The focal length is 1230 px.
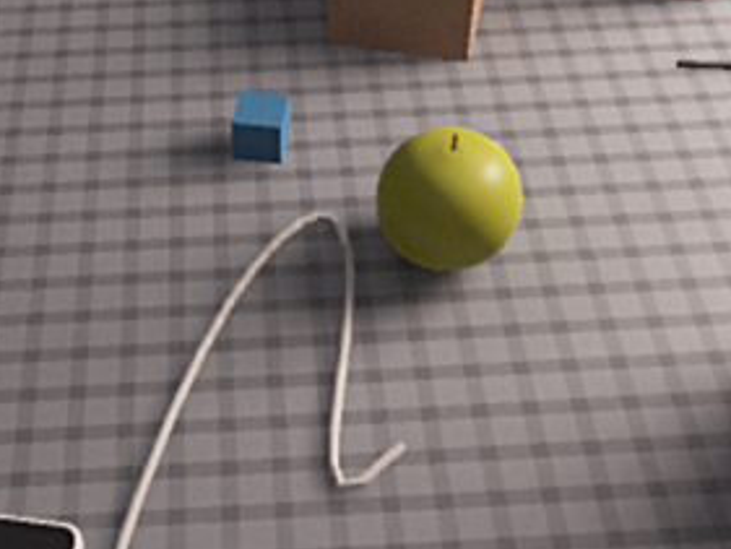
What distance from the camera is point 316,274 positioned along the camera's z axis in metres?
0.634

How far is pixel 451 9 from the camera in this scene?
28.54 inches

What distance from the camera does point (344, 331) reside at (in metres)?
0.603

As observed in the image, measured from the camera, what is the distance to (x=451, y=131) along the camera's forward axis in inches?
24.11

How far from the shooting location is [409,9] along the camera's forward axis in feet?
2.397
